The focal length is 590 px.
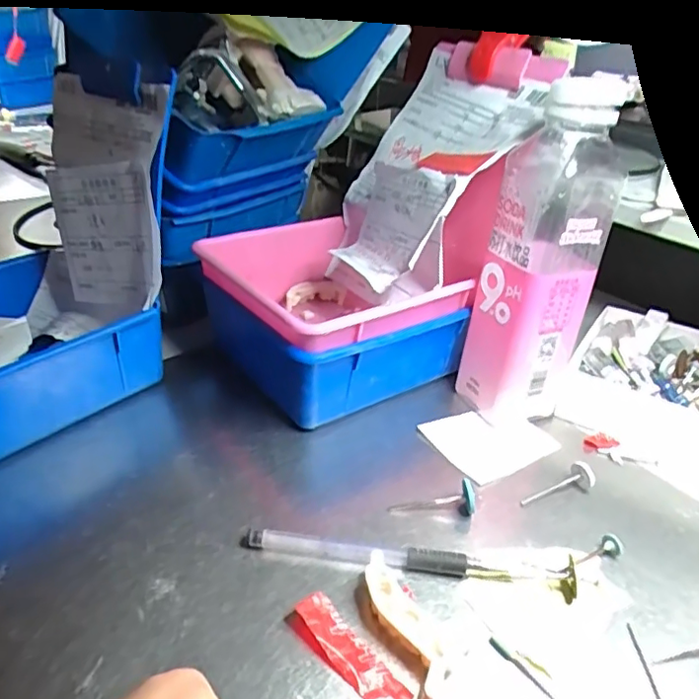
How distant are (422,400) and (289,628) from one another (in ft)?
0.655

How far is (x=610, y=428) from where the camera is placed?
41.3cm

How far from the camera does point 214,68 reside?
47.1 centimetres

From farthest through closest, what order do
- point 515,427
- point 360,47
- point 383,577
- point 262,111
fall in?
point 360,47, point 262,111, point 515,427, point 383,577

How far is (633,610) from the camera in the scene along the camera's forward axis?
288 mm

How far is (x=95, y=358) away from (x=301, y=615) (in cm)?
20.9

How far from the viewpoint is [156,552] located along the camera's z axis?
30.2cm

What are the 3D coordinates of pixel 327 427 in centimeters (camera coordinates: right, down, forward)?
(-1.5, 5.1, 39.1)

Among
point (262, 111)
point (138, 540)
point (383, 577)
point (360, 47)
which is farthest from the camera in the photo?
point (360, 47)

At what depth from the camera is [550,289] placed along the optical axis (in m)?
0.358

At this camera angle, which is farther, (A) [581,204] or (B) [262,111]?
(B) [262,111]

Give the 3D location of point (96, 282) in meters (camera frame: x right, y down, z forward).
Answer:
(-0.182, -0.048, 0.424)

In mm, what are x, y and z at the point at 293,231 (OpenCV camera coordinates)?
(-45, -95, 474)

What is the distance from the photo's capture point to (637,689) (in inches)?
9.97

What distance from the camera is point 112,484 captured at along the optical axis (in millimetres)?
348

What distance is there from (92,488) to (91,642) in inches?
4.11

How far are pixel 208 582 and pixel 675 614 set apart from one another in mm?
229

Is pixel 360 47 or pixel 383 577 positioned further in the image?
pixel 360 47

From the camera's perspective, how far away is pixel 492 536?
32.2 centimetres

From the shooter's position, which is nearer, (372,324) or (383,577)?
(383,577)

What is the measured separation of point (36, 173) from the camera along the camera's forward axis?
0.831 m

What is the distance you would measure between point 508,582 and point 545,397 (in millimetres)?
153

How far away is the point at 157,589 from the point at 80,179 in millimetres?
276
